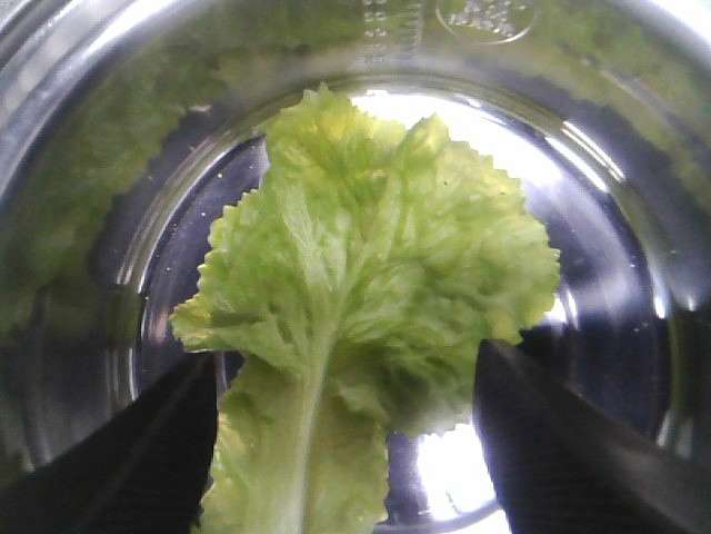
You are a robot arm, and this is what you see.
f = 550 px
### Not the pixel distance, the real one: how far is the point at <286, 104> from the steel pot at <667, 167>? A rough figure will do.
~12 cm.

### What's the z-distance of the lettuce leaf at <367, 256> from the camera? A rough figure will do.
~13 cm.

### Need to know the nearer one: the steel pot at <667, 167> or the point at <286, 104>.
The steel pot at <667, 167>.

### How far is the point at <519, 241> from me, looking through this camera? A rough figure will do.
~13 cm.

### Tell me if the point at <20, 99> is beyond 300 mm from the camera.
No.

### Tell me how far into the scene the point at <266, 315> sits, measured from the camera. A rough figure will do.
~13 cm.

